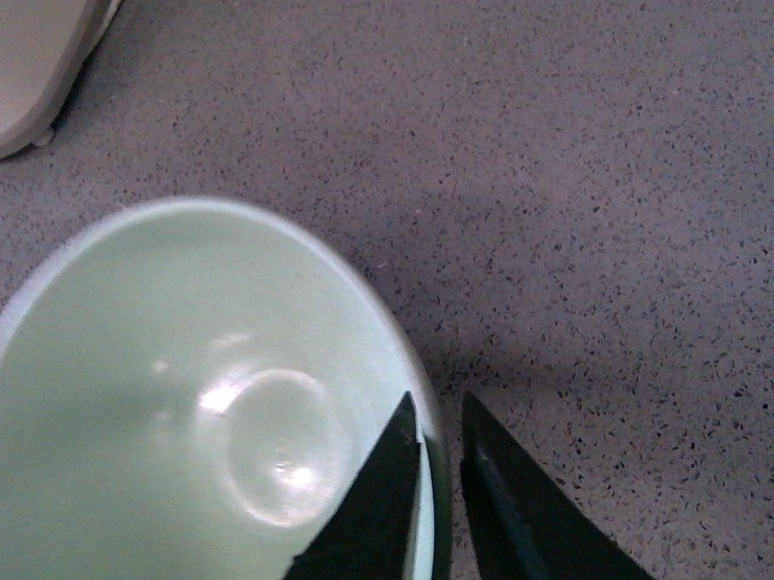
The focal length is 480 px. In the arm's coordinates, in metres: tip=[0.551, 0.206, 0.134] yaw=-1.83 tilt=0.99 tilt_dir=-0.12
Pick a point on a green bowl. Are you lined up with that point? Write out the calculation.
Green bowl: pixel (206, 375)
Spot straight below the gripper: (425, 403)
Gap right in the picture ≈ -0.079 m
Gap up in the picture ≈ 0.022 m
Picture right, in the arm's axes = (cos(yaw), sin(yaw)) = (cos(-1.83), sin(-1.83)) = (-0.256, -0.967)
Picture up, in the arm's axes = (-sin(yaw), cos(yaw)) = (0.967, -0.256)
Move = gap right × picture right + gap up × picture up = -0.079 × (-0.256, -0.967) + 0.022 × (0.967, -0.256) = (0.041, 0.071) m
Target = tip + move = (0.551, 0.206) + (0.041, 0.071) = (0.592, 0.277) m
Distance to move = √(0.041² + 0.071²) = 0.082 m
Lined up (within 0.02 m)? 0.082 ≥ 0.02, so no
